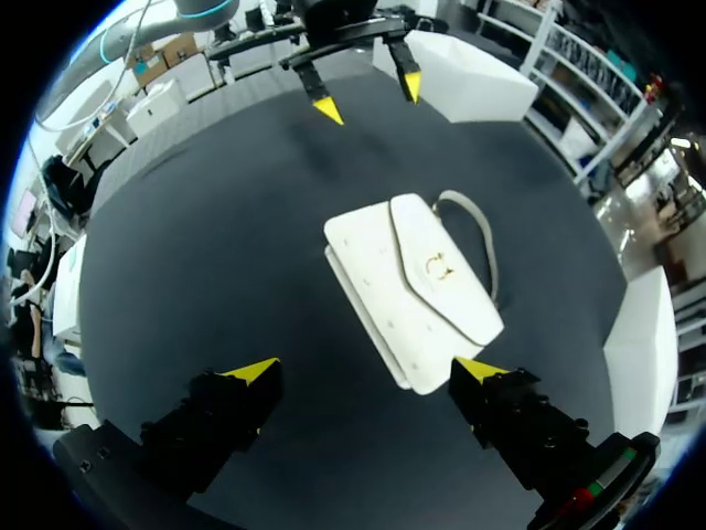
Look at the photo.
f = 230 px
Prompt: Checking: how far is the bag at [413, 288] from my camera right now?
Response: approx. 21.9 centimeters

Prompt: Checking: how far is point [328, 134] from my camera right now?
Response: approx. 36.6 centimeters

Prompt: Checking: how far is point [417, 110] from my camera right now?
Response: approx. 41.7 centimeters

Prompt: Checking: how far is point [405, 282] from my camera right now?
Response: approx. 22.4 centimeters

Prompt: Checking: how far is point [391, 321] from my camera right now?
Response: approx. 21.1 centimeters

